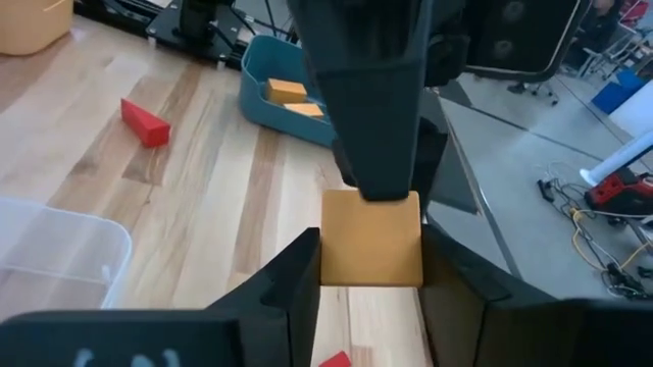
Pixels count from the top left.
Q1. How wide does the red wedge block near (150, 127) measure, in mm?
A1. 31 mm

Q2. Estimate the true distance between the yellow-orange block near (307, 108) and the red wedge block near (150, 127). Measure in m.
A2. 0.233 m

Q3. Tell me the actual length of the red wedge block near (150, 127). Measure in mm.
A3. 65 mm

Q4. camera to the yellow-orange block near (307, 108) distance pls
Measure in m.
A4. 0.525 m

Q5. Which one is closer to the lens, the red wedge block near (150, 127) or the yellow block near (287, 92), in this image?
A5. the red wedge block

